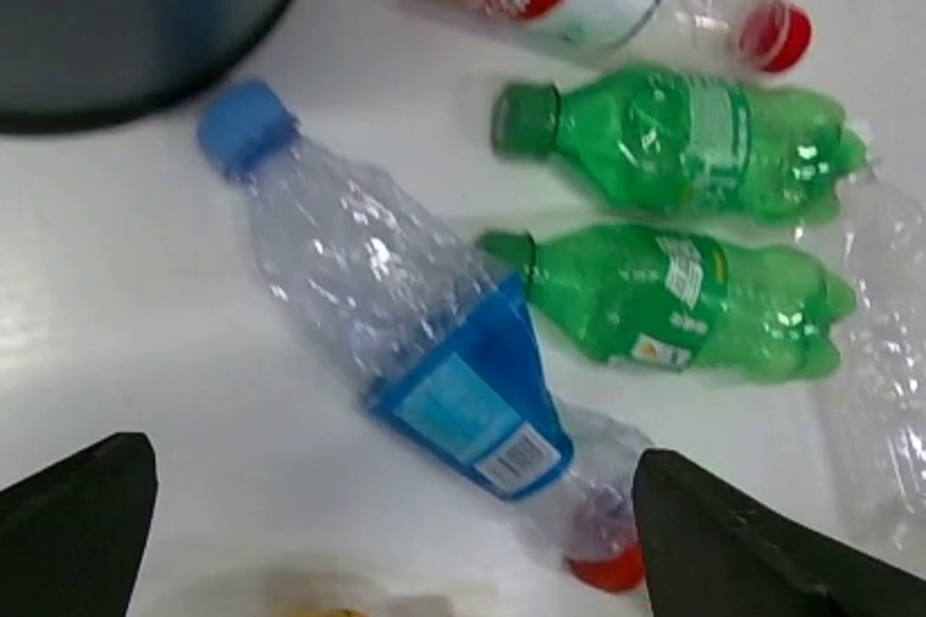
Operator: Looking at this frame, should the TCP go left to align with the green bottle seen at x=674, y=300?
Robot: No.
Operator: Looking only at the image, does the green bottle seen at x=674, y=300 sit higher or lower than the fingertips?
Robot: Higher.
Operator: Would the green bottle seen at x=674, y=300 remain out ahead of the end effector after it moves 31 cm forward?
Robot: No.
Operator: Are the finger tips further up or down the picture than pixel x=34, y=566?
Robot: Up.
